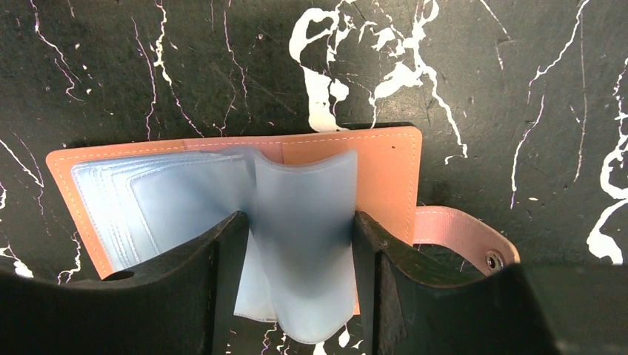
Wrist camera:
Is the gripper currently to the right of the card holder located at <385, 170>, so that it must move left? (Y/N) N.
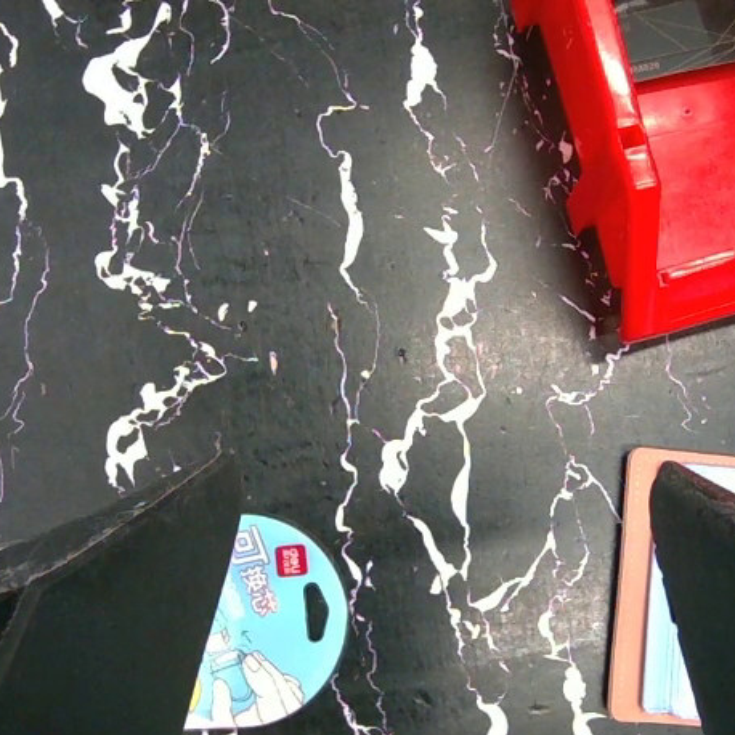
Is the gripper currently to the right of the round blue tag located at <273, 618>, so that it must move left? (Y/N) Y.
